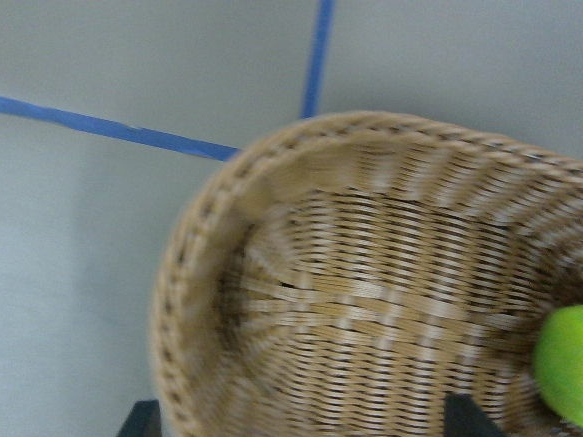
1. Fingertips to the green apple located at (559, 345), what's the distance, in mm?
215
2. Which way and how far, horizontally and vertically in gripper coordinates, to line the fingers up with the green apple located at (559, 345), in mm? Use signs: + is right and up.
[171, -21]
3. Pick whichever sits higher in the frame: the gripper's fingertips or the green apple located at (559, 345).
the green apple located at (559, 345)
